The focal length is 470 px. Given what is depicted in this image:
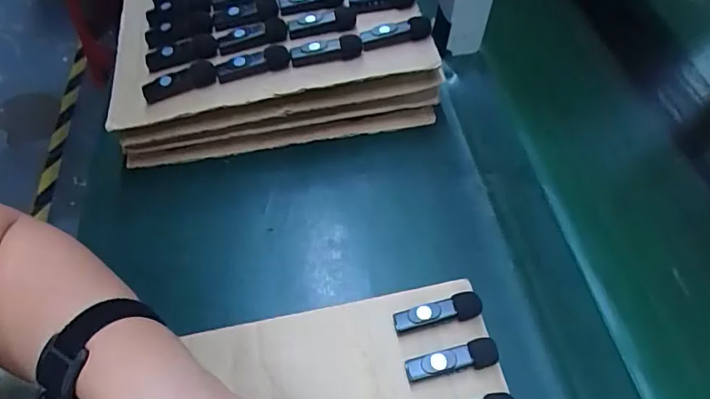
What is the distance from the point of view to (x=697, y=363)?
0.80 meters

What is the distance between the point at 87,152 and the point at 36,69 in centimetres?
43.0

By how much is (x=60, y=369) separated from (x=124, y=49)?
319 mm

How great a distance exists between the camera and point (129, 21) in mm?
479

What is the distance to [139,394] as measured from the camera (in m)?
0.25

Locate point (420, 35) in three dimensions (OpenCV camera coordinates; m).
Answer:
(0.060, -0.150, 0.430)

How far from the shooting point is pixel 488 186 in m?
0.42

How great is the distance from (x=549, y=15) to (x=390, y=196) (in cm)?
62.0

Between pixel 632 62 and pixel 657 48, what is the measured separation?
4.9 cm

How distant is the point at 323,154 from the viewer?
458 mm

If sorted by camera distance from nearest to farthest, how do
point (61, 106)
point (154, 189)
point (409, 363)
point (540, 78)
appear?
1. point (409, 363)
2. point (154, 189)
3. point (540, 78)
4. point (61, 106)

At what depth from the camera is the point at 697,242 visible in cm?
76.7

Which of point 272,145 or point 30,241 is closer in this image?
point 30,241

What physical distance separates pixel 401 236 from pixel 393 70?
0.481ft

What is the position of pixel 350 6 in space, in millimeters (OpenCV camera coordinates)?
(-4, -189, 463)

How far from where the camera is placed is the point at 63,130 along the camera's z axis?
4.554ft

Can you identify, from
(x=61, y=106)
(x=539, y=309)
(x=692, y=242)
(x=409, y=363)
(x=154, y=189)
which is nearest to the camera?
(x=409, y=363)

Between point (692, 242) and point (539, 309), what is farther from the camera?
point (692, 242)

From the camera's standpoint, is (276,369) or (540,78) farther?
(540,78)

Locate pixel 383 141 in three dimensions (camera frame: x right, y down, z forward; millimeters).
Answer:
(27, -56, 459)

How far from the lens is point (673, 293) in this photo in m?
0.81

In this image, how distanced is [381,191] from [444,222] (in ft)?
0.20

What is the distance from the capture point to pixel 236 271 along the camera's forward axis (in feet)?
1.26
